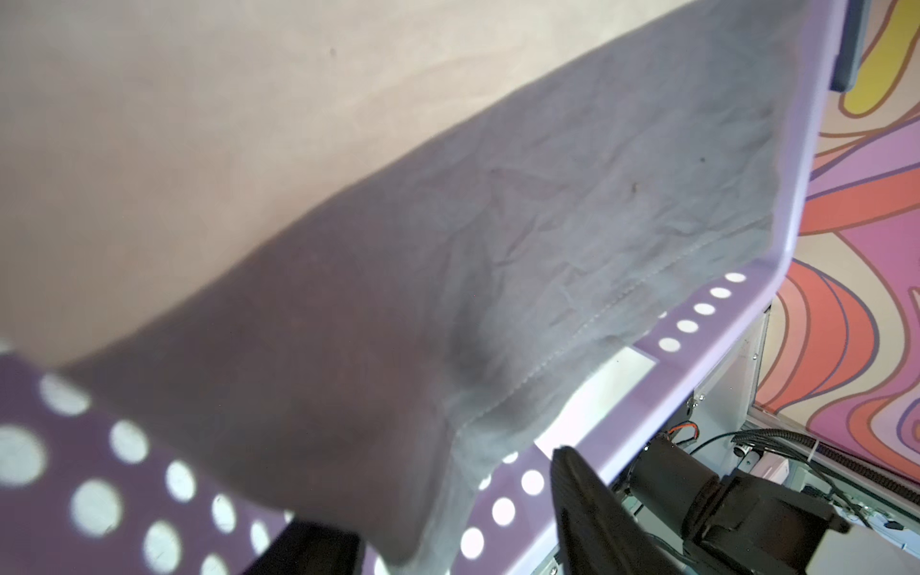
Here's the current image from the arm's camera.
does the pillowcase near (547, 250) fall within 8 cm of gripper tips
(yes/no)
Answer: Yes
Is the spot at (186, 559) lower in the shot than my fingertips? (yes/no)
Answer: Yes
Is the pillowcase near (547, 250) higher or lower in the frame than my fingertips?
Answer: Higher
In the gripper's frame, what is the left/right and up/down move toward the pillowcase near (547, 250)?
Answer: Right by 2.4 cm, up by 5.5 cm
